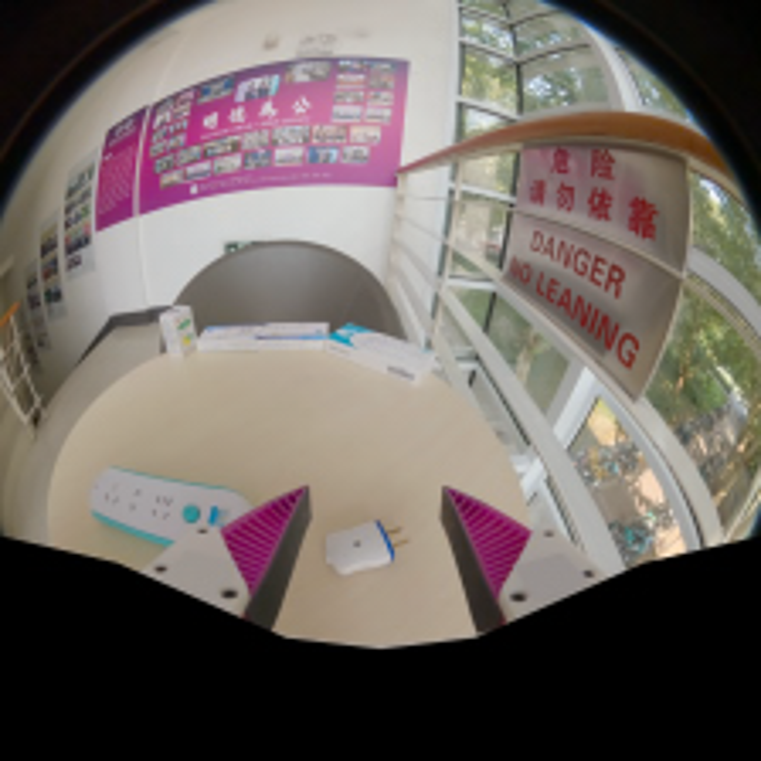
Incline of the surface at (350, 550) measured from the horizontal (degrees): 7 deg
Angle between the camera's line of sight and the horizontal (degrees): 36 deg
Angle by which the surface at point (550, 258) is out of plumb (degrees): 1 deg
